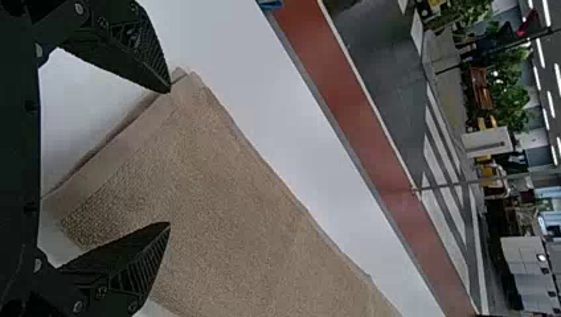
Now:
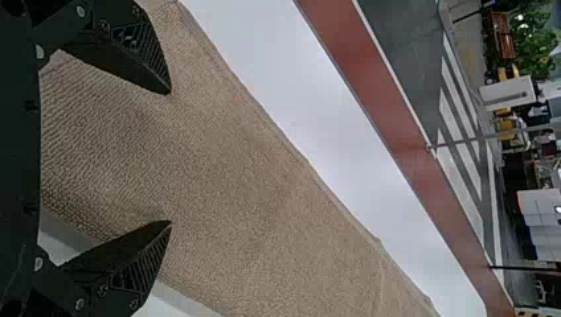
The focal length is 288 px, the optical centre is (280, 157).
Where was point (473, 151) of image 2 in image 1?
[456, 195]
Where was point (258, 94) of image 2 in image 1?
[258, 139]
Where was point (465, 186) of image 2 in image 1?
[449, 231]
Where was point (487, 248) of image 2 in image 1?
[473, 296]
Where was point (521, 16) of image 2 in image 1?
[496, 73]
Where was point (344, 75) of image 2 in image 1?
[334, 118]
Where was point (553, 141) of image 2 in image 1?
[531, 190]
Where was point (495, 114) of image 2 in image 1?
[476, 160]
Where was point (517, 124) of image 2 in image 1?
[498, 172]
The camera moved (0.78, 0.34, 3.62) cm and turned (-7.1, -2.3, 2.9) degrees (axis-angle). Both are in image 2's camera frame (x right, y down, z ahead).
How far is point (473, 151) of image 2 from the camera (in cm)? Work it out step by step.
Match in image 1: (456, 195)
Lens distortion: small
Without the rotation = (456, 195) rotated by (7.1, 2.3, -2.9) degrees = (472, 150)
Parallax in x = 472 - 473 = -1 px, too small to triangulate
Depth ≈ 520.0 cm
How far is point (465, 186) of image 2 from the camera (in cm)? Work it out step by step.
Match in image 1: (449, 231)
Lens distortion: small
Without the rotation = (449, 231) rotated by (7.1, 2.3, -2.9) degrees = (464, 186)
Parallax in x = 464 - 465 = -1 px, too small to triangulate
Depth ≈ 434.2 cm
